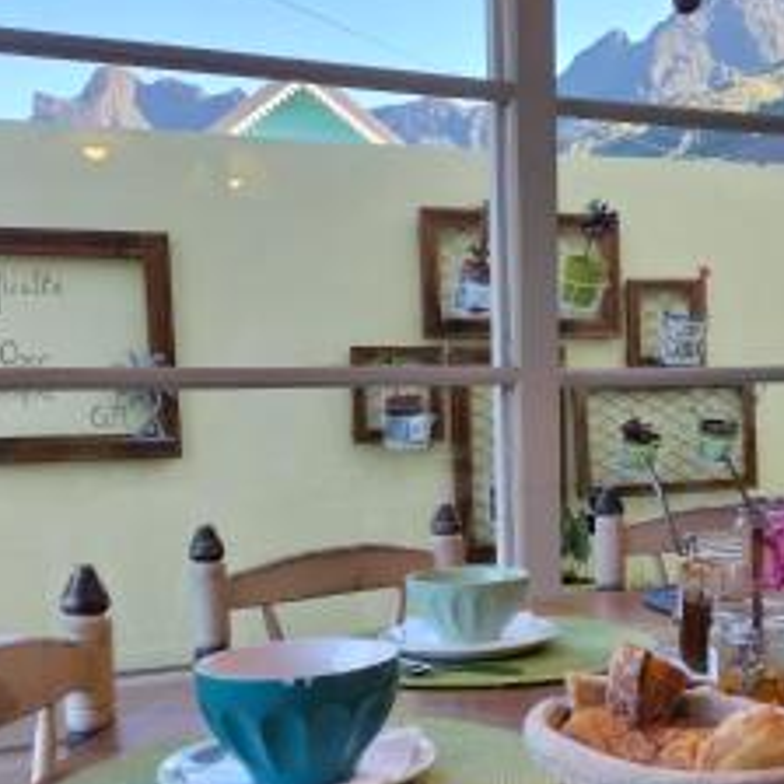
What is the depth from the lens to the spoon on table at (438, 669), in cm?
139.3
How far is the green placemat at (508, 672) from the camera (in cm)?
139.0
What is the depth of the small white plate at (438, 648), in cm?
144.2
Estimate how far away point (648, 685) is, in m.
0.830
